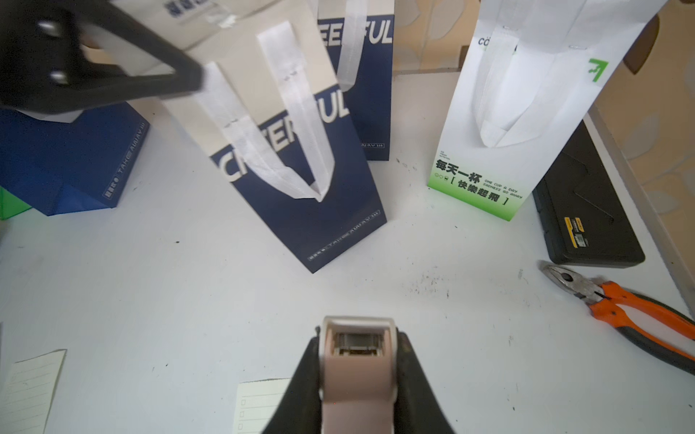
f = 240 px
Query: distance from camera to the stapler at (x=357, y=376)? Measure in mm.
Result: 71 millimeters
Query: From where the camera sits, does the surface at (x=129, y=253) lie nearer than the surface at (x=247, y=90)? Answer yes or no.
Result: no
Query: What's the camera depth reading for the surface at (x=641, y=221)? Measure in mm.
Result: 351 millimeters
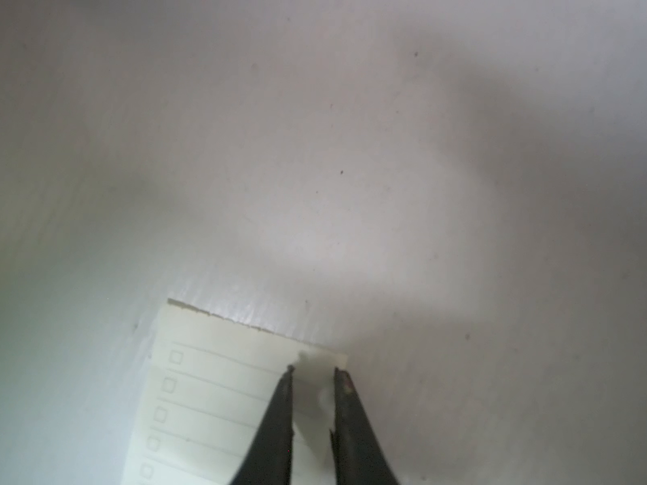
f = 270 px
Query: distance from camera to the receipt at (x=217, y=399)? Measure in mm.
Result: 99 millimeters
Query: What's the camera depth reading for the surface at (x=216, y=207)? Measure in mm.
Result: 98 millimeters
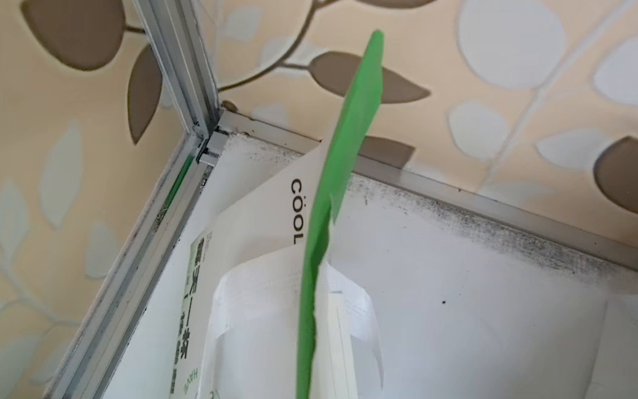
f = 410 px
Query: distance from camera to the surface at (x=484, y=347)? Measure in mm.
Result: 372 millimeters
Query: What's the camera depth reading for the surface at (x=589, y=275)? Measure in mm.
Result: 404 millimeters
